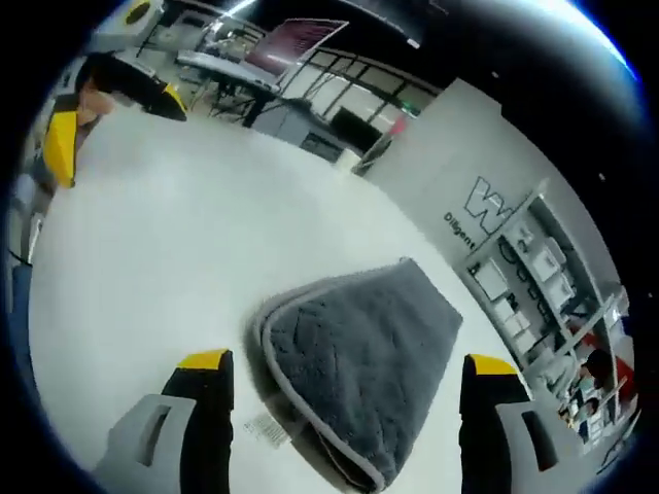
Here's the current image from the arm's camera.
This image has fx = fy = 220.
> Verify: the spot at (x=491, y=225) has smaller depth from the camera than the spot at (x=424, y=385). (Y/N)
N.
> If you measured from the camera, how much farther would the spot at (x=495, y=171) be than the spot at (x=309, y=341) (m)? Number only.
1.87
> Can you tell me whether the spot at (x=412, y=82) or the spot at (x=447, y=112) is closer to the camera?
spot at (x=447, y=112)
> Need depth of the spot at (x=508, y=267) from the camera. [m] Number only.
2.04
